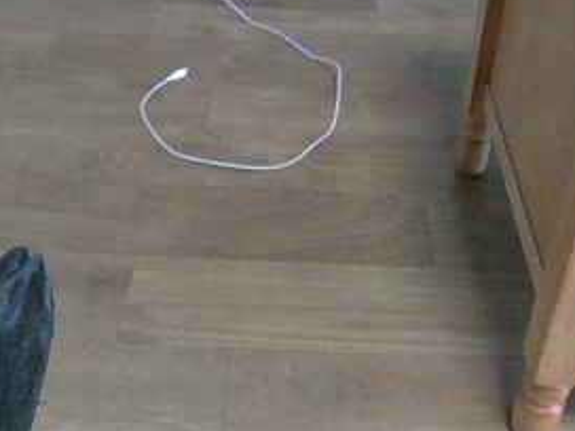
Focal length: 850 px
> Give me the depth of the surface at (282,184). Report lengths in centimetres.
98.2 centimetres.
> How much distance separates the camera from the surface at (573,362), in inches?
24.6 inches.
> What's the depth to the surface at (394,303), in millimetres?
837 millimetres.
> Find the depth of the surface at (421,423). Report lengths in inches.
28.6 inches.
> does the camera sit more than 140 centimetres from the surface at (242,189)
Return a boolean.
False
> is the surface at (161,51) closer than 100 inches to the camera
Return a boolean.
True
